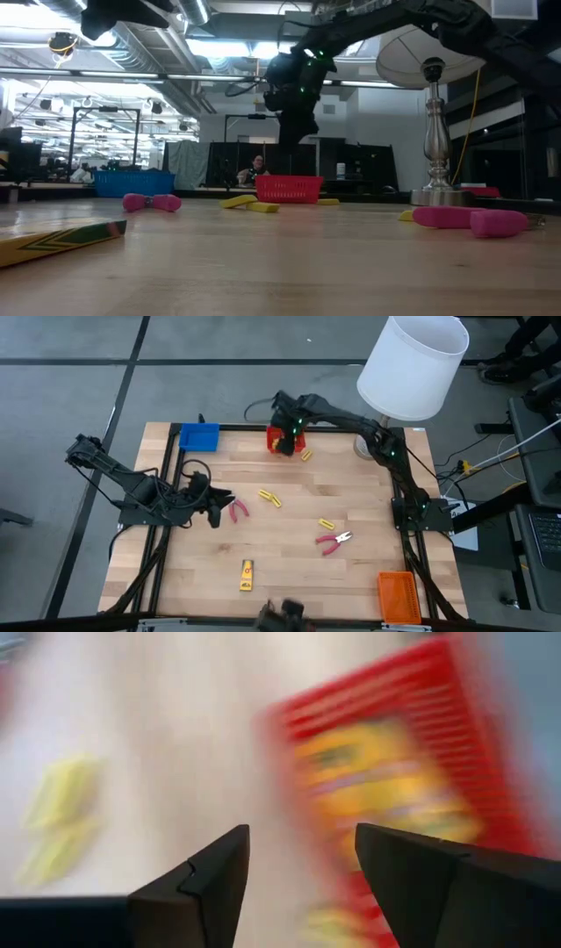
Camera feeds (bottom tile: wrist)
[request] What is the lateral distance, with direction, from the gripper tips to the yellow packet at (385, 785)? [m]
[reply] 0.059 m to the right
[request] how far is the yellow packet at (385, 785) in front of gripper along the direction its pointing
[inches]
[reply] About 3.2 in
